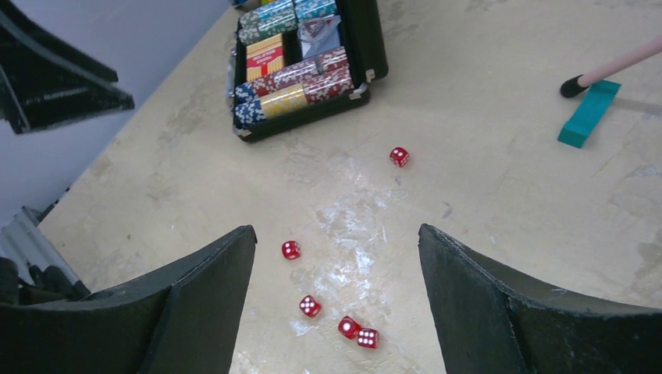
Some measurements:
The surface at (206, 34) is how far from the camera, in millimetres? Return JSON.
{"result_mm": 723}

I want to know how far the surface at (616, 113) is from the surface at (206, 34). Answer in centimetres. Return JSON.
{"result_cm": 73.1}

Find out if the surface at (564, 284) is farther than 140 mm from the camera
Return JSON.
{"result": true}

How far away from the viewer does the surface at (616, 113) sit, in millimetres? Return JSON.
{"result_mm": 366}

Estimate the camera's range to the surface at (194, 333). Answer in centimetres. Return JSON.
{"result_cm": 8.7}

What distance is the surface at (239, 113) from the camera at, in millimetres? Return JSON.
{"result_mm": 496}

